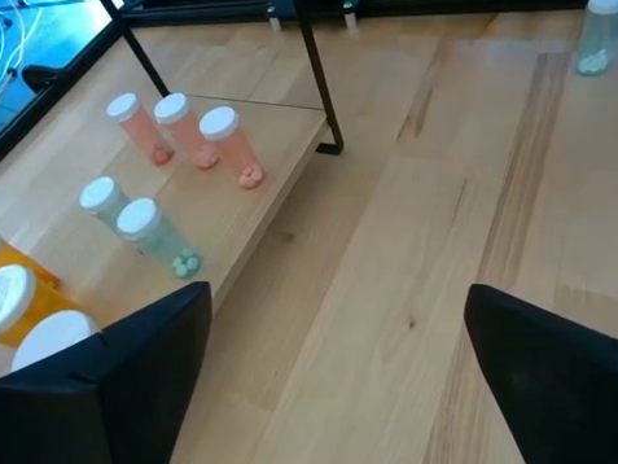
With the white cap at <65, 328> as the goal, is the required motion of the small teal bottle at <603, 30> to the left or to the right in the image?
A) left
B) right
=> A
Is the white cap at <65, 328> a place that the small teal bottle at <603, 30> reaches by moving closer to the camera or farther from the camera?
A) closer
B) farther
=> A
To drag the white cap at <65, 328> across to the small teal bottle at <603, 30>, does it go up or down in the image?
A) up
B) down
=> A
